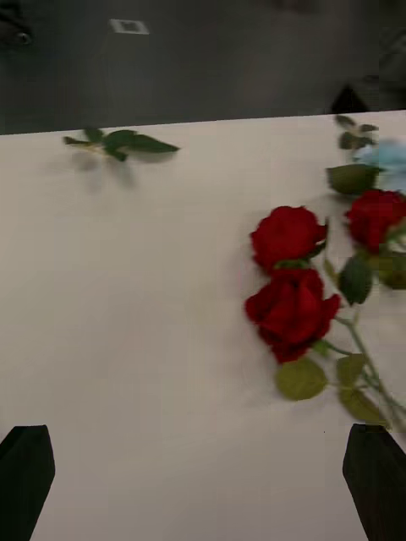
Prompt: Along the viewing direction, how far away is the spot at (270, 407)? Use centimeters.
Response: 31.7 cm

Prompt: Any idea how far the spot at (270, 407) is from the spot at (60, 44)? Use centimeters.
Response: 215.2 cm

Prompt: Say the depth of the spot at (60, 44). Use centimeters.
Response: 176.9 cm

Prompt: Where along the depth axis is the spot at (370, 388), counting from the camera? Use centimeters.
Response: 35.8 cm

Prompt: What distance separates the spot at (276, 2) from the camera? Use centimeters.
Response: 302.2 cm

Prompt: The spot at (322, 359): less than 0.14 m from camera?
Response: no

